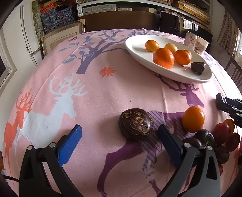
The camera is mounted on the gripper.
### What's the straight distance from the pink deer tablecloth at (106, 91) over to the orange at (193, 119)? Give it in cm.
approx. 13.9 centimetres

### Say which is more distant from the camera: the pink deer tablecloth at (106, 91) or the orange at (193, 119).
the pink deer tablecloth

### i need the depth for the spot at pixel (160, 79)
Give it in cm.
approx. 16.7 centimetres

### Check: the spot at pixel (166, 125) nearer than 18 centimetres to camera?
yes

